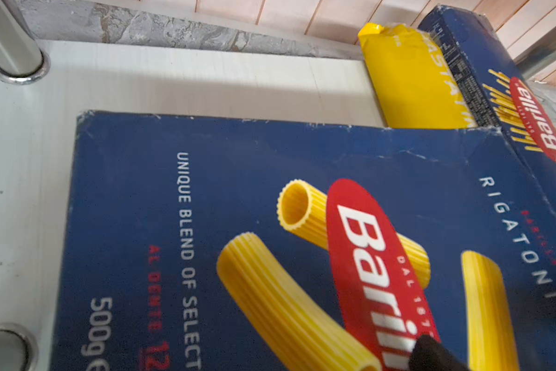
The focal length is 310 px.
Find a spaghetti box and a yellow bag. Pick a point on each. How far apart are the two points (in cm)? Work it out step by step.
Spaghetti box: pixel (534, 139), depth: about 26.3 cm
Yellow bag: pixel (408, 81), depth: about 26.3 cm
Gap in the image plane: about 11.6 cm
Depth gap = 26.3 - 26.3 = 0.0 cm
Straight-line distance = sqrt(gap in the image plane^2 + depth gap^2) = sqrt(11.6^2 + 0.0^2) = 11.6 cm
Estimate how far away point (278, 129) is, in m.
0.130
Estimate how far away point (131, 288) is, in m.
0.084
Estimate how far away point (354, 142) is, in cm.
13.9
